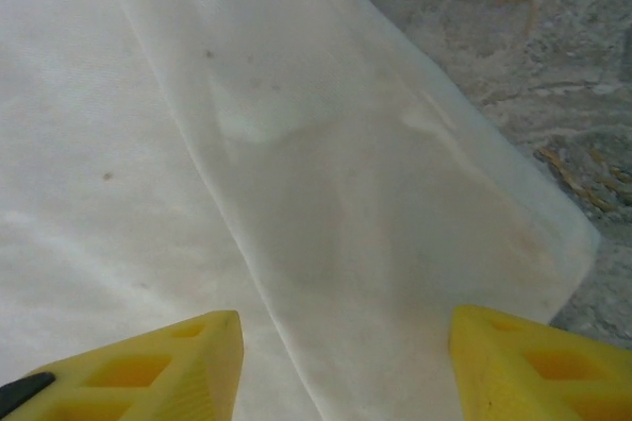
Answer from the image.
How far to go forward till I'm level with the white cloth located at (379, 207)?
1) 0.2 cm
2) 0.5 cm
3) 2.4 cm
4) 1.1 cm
3)
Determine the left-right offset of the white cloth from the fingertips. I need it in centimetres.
Right by 0.9 cm
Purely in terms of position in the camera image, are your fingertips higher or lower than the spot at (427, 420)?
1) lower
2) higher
2)
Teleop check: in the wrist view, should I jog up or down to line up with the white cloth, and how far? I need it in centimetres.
Up by 1.7 cm
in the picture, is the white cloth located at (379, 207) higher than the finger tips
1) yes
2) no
1)
